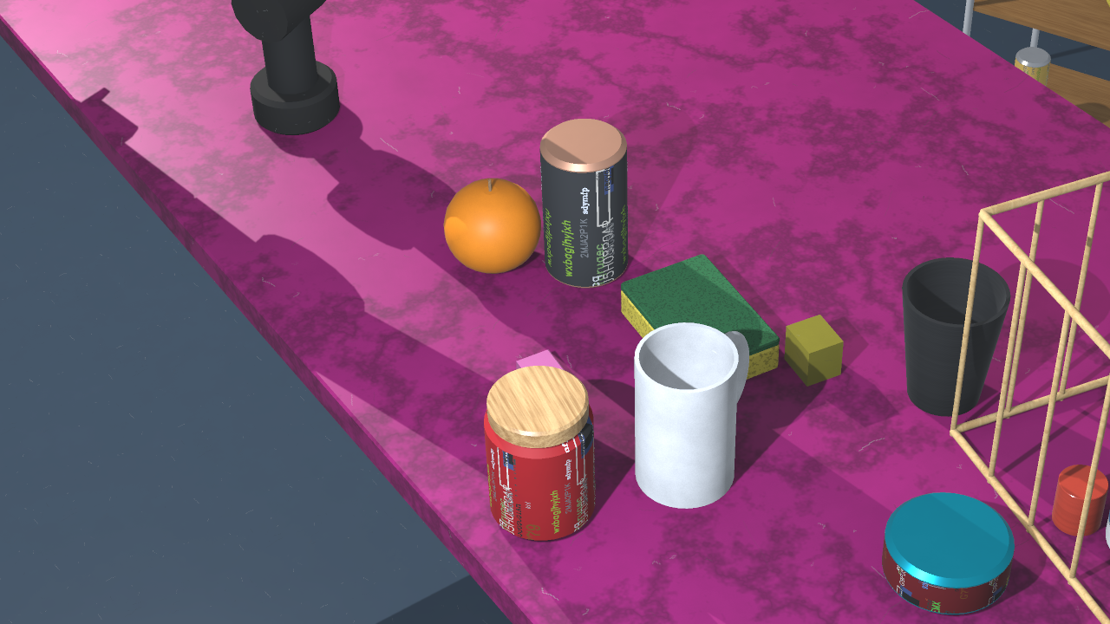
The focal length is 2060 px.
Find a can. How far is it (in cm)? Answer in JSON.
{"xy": [948, 553], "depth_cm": 135.5}
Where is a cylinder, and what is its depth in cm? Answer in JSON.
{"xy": [1075, 498], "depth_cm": 138.7}
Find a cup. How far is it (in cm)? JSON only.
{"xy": [943, 341], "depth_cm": 144.2}
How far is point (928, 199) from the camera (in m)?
1.69
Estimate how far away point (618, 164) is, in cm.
155.1
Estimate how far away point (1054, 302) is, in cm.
159.1
